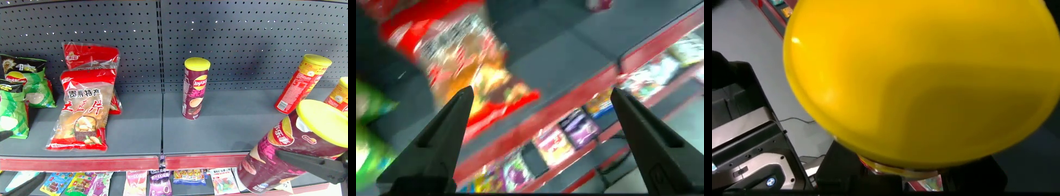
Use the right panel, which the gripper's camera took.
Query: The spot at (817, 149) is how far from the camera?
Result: About 4.1 feet.
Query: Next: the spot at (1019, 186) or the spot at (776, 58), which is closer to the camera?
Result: The closer one is the spot at (1019, 186).
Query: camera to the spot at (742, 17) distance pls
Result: Looks like 5.6 feet.
